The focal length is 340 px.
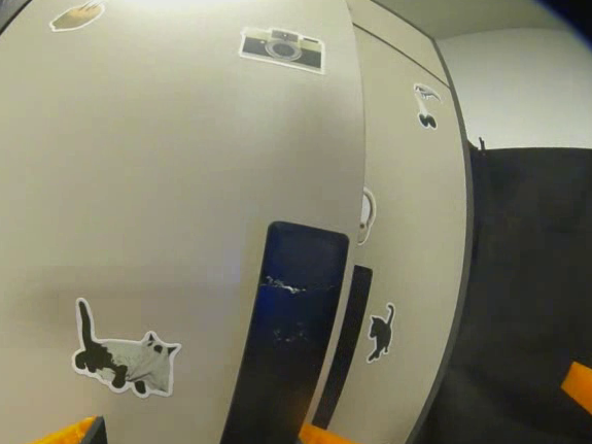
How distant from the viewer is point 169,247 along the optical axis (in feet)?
0.415

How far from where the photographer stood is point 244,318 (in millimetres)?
129

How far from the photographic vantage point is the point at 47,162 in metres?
0.117

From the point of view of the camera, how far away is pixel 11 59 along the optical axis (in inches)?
4.63

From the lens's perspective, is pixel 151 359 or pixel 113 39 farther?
pixel 113 39

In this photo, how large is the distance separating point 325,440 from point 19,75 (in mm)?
259

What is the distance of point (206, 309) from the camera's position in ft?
0.414

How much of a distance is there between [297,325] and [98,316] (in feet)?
0.272

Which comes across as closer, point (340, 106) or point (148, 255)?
point (148, 255)

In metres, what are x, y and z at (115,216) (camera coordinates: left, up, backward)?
(0.074, 0.005, -0.122)

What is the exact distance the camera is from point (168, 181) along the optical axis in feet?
0.430

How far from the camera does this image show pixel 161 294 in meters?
0.122

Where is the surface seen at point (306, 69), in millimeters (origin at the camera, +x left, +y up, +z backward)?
(-12, 93, -162)

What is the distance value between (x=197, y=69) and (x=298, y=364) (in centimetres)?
15.9

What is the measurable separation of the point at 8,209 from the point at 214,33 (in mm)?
150

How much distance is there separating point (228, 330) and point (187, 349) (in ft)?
0.065

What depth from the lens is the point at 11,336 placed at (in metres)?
0.098

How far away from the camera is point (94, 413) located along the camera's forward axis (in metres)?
0.104

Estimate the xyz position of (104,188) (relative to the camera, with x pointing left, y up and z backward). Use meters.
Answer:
(0.079, 0.019, -0.123)

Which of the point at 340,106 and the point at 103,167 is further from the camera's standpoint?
the point at 340,106

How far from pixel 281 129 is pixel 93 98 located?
91 millimetres
